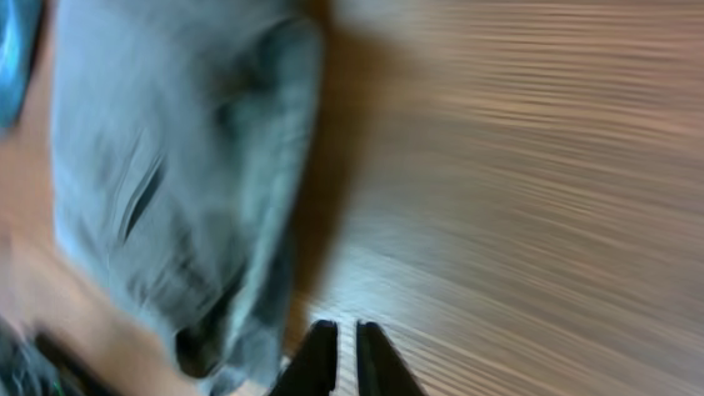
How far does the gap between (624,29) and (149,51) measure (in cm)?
25.2

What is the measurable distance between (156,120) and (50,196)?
302 millimetres

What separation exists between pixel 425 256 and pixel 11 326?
27.50 inches

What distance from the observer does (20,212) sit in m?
0.510

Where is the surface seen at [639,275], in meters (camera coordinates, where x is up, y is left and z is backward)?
(-0.032, -0.118, -0.167)

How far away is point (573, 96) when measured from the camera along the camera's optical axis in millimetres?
168

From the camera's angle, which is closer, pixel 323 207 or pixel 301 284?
pixel 323 207

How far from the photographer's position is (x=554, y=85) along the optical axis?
0.171m

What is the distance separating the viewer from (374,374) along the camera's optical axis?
66 millimetres

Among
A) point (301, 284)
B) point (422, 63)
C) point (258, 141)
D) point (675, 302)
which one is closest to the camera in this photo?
point (675, 302)

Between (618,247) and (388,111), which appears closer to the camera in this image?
(618,247)

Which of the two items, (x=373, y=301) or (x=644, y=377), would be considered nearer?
(x=644, y=377)

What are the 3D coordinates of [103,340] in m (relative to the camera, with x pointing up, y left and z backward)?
(-0.158, 0.276, -0.445)

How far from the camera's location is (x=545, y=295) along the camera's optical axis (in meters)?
0.188

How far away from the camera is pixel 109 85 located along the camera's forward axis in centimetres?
27.0

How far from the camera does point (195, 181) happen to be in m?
0.247

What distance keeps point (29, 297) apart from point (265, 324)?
18.87 inches

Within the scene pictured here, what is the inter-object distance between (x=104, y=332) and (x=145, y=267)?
0.780 feet

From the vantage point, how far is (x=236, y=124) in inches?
9.20

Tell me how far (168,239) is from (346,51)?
0.535ft

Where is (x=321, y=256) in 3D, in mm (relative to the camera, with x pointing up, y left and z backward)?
(-37, 19, -255)

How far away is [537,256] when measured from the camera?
0.613 ft

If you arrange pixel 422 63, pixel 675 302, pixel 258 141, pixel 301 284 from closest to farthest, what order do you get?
1. pixel 675 302
2. pixel 422 63
3. pixel 258 141
4. pixel 301 284
